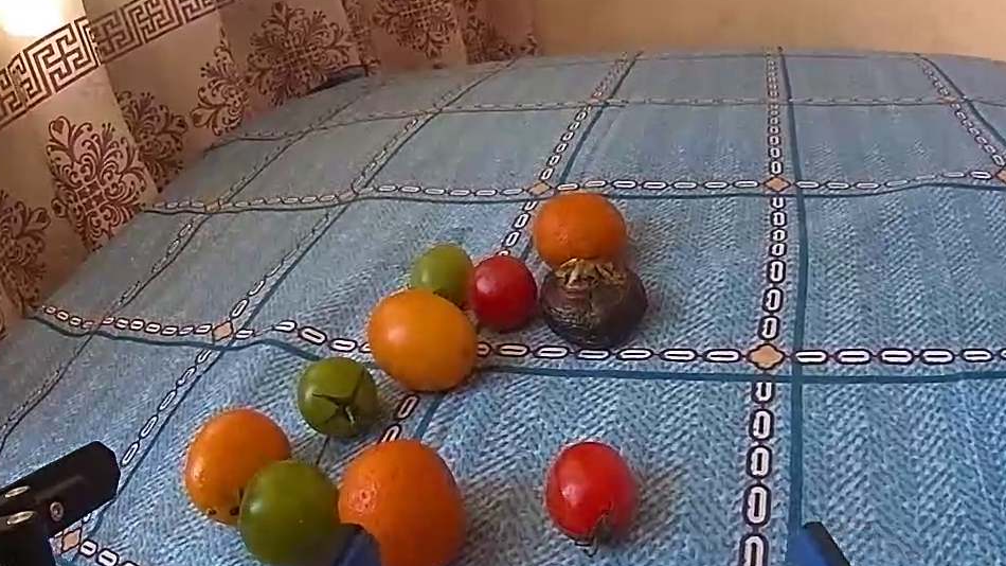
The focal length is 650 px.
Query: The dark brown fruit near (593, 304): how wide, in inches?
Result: 1.6 inches
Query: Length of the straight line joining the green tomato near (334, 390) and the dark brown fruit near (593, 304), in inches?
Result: 3.8 inches
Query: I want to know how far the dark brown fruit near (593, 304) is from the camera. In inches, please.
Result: 9.3 inches
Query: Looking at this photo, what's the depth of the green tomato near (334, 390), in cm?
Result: 21.7 centimetres
